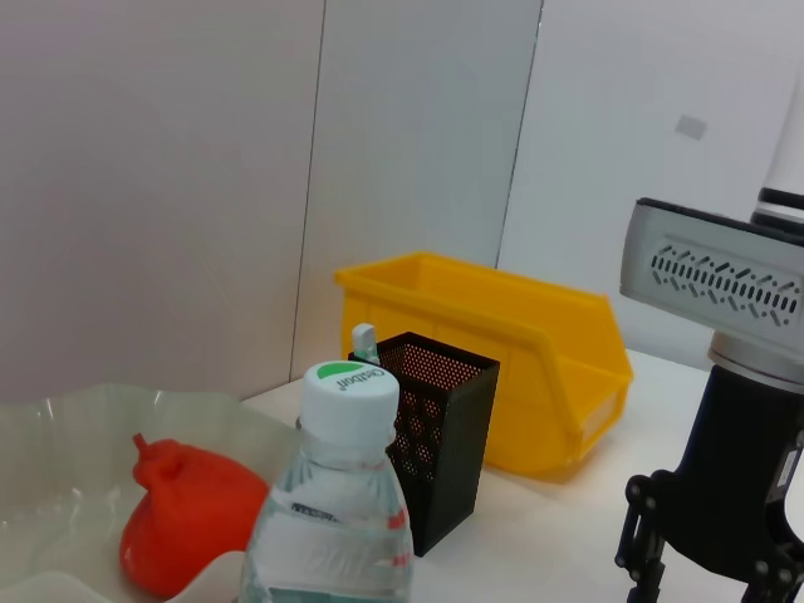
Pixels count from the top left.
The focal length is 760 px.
Query: I'm curious how wide the white bottle cap located at (349, 398) is.
Result: 3.0 centimetres.
